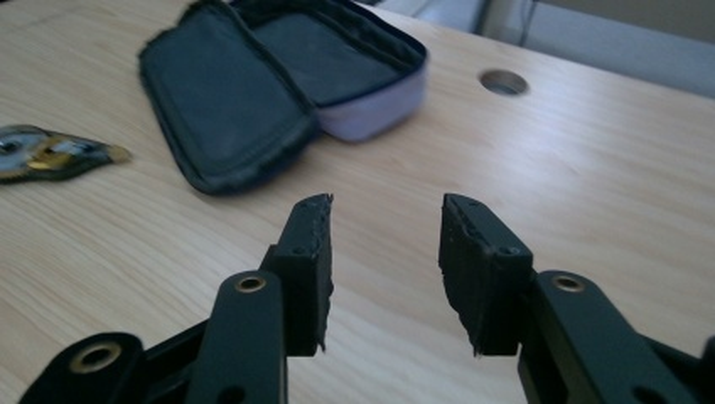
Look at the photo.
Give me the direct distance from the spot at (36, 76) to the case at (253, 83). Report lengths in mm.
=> Close to 218 mm.
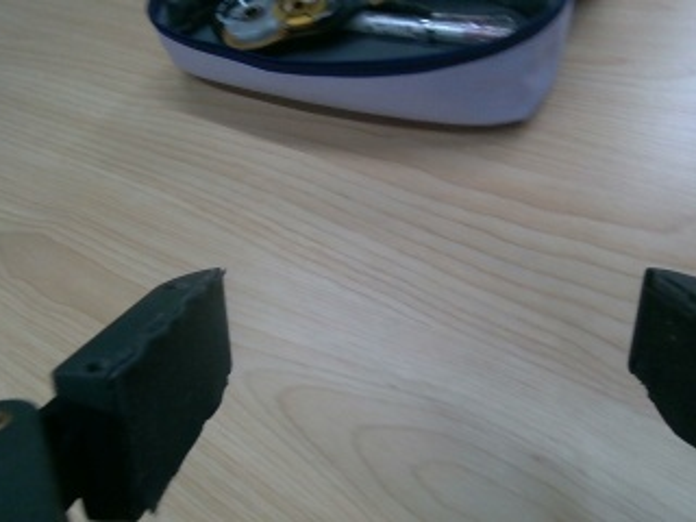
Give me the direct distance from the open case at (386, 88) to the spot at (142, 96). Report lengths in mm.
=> Close to 166 mm.
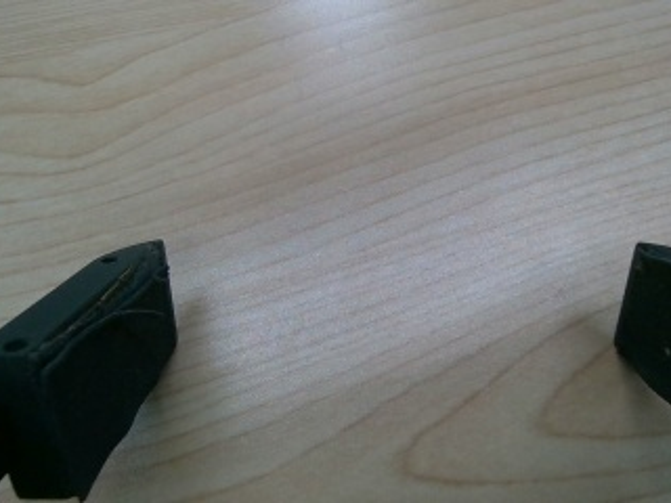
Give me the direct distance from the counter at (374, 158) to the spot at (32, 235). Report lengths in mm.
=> Close to 85 mm.
